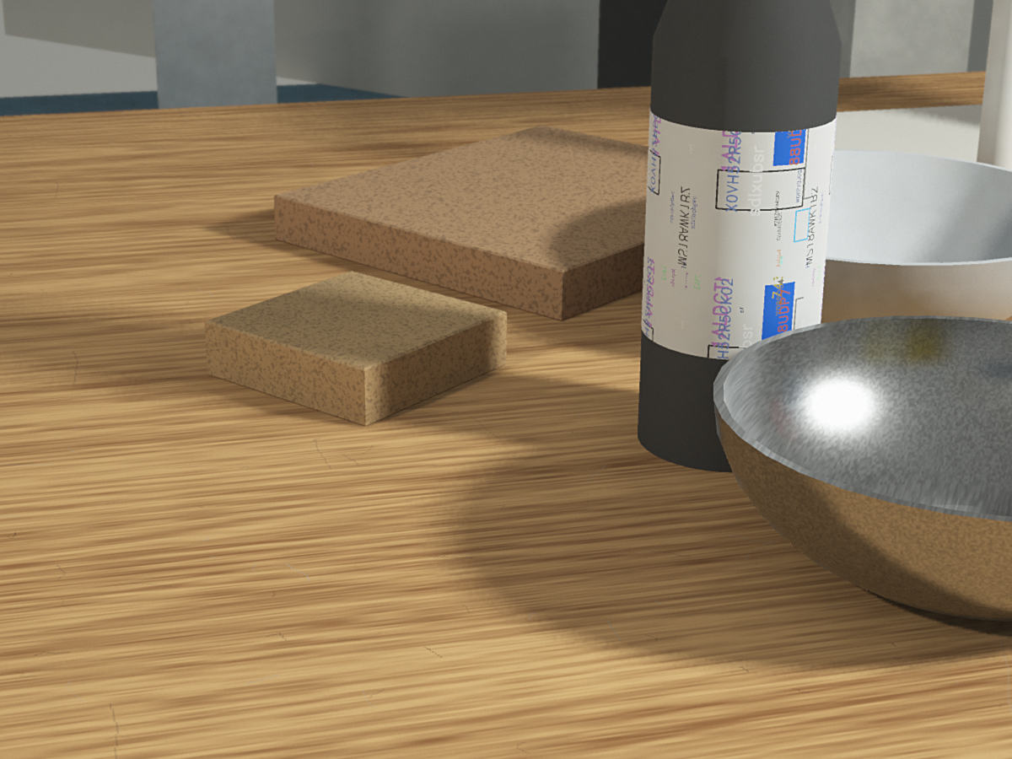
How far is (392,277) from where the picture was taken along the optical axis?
78.3 cm

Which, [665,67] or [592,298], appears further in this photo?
[592,298]

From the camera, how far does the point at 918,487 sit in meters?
0.57

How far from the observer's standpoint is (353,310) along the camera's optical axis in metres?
0.67

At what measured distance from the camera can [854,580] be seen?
487 millimetres

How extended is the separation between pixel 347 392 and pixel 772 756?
242 mm

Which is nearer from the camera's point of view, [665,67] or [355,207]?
[665,67]

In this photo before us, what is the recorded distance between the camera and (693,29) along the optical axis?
1.798ft

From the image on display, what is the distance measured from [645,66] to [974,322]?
2.38 m

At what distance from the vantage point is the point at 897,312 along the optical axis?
659 millimetres

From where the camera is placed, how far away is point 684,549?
21.15 inches

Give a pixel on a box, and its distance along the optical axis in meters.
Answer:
(356, 346), 0.637 meters

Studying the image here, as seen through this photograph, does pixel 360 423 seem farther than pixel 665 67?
Yes

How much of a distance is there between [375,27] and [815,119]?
14.655 feet

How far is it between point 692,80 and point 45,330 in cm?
30.2

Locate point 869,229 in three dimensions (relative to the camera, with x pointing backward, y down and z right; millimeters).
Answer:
(-792, -67, 162)

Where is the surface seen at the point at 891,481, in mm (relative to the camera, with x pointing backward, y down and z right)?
(-569, 33, 124)

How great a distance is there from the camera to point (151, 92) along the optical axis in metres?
4.95
